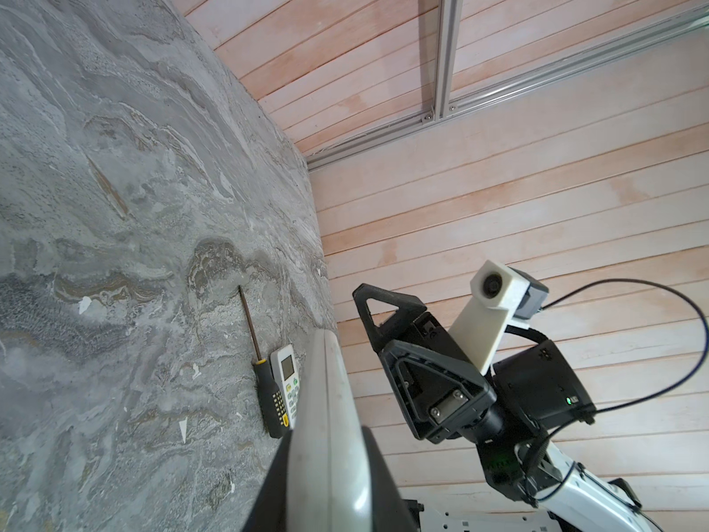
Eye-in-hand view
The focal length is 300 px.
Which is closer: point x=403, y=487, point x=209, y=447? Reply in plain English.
That would be point x=209, y=447.
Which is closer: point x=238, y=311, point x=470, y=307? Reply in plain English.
That would be point x=470, y=307.
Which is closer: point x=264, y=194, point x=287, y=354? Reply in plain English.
That would be point x=287, y=354.
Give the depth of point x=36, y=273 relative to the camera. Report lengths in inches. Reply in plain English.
I'd say 6.7 inches.
